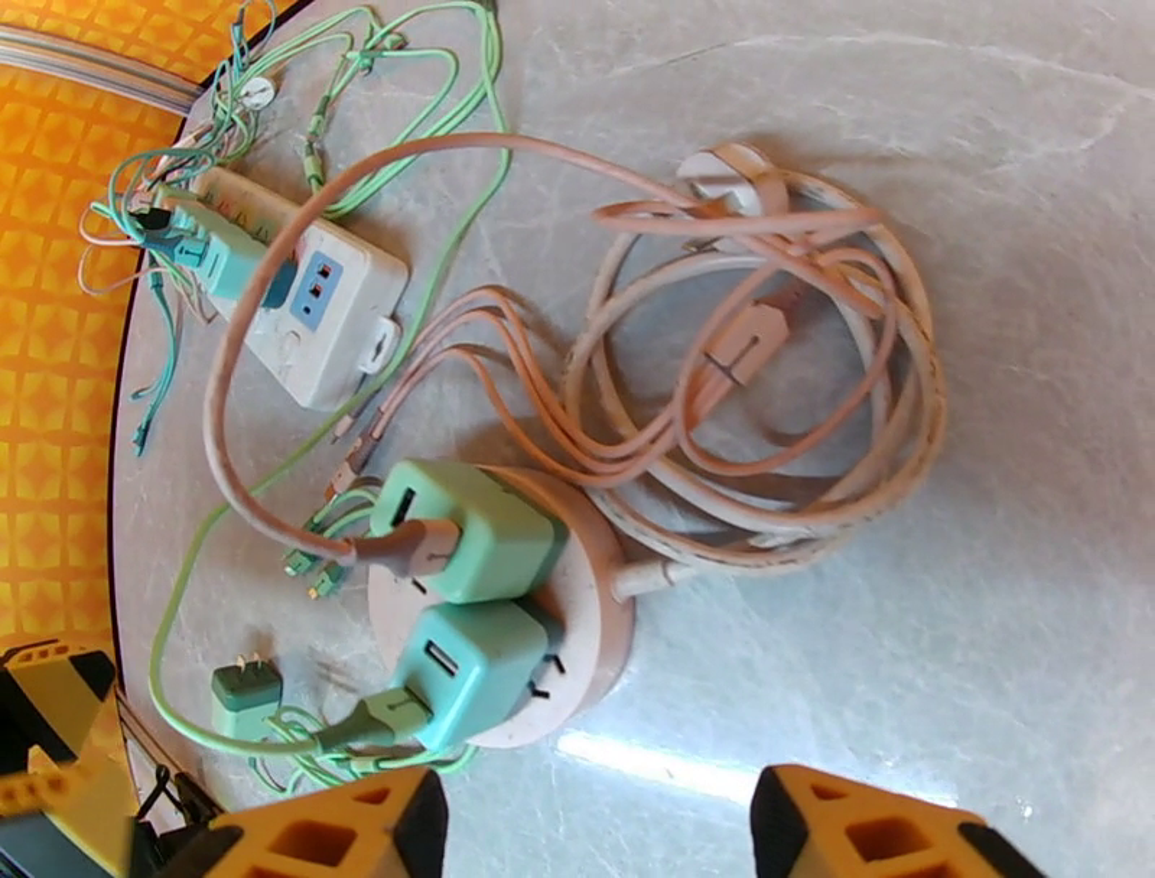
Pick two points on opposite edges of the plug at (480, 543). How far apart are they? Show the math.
Real size ~ 5.4 cm
Opposite edges: (384, 485), (543, 581)
Size in the image = sqrt((543 - 384)**2 + (581 - 485)**2) = 186 px
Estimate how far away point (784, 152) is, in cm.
18.7
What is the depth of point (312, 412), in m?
0.298
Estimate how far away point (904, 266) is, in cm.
16.6
